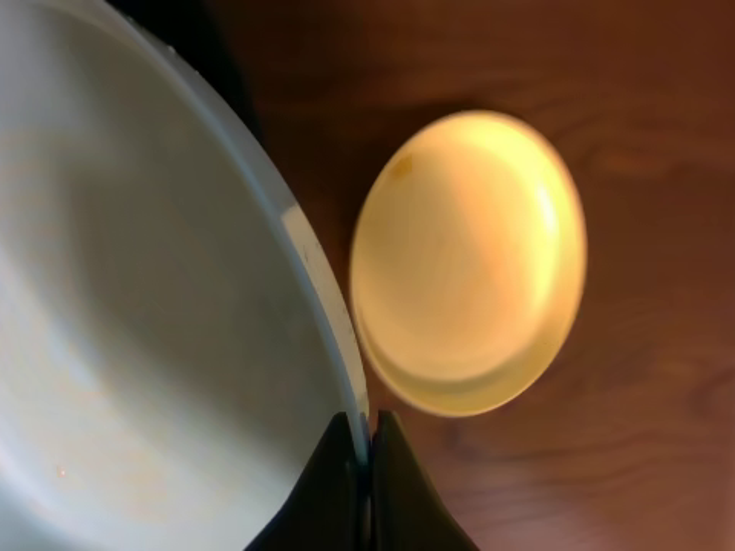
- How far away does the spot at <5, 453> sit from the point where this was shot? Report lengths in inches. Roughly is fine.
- 6 inches
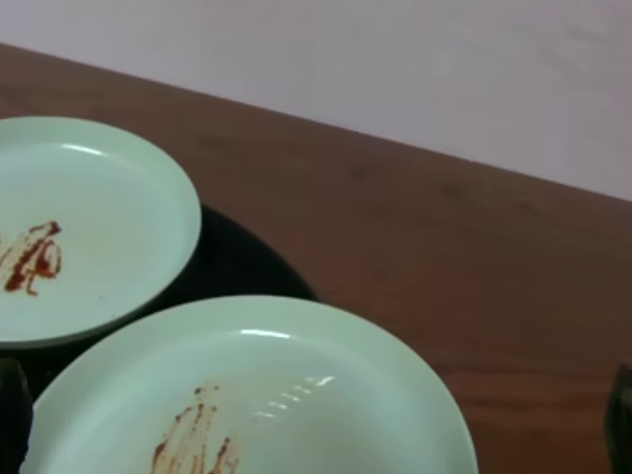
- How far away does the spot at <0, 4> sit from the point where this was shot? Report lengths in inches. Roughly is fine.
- 22 inches
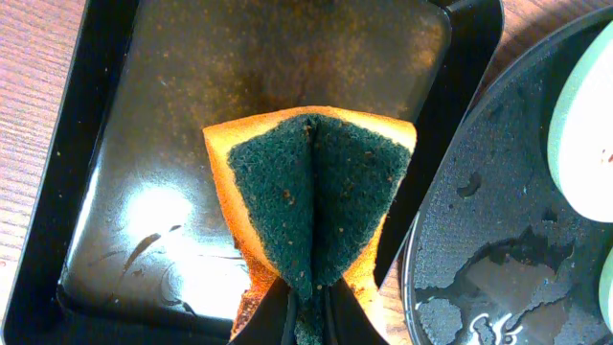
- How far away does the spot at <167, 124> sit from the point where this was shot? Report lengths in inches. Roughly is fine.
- 7 inches
